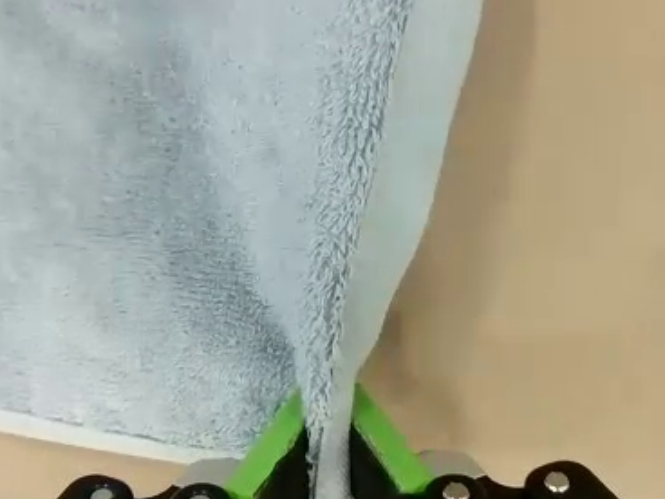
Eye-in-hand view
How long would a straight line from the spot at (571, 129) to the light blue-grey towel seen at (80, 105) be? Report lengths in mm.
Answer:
~129mm
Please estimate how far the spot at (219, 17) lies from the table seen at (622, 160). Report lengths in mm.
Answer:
~114mm
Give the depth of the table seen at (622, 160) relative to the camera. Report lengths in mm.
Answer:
~169mm
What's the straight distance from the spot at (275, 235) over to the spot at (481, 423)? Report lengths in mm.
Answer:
~86mm
